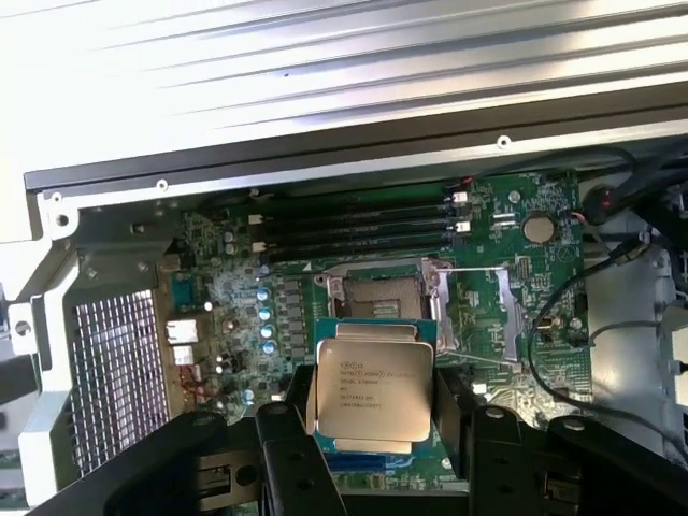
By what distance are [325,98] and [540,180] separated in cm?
17.5

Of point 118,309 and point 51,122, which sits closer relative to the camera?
point 118,309

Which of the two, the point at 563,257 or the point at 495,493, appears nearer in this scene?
the point at 495,493

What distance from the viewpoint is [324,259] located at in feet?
1.055

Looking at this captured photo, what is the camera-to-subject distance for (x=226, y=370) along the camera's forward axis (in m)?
0.335

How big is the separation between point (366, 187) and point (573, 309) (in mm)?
172

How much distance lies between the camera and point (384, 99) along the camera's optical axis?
332 mm

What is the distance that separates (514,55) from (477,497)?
332 mm

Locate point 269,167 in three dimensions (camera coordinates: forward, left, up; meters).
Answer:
(0.168, 0.029, 0.038)

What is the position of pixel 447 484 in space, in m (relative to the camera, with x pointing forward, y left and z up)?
(0.320, -0.080, -0.169)

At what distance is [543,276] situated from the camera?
0.302 metres

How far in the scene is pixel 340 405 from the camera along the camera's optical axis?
5.57 inches

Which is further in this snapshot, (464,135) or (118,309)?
(118,309)

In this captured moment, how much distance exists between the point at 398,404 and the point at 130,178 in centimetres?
14.1

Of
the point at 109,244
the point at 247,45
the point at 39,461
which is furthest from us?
the point at 247,45

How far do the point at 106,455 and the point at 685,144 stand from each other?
0.328 m

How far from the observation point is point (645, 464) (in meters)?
0.083

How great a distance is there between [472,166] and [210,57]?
0.237m

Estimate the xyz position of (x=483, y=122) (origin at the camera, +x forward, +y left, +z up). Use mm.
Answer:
(156, -52, 52)

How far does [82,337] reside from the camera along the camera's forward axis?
21.8cm

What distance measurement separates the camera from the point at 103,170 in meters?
0.178

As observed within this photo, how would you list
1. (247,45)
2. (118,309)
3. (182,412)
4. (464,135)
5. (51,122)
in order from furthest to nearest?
(51,122) → (247,45) → (182,412) → (118,309) → (464,135)

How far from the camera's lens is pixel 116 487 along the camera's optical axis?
76mm
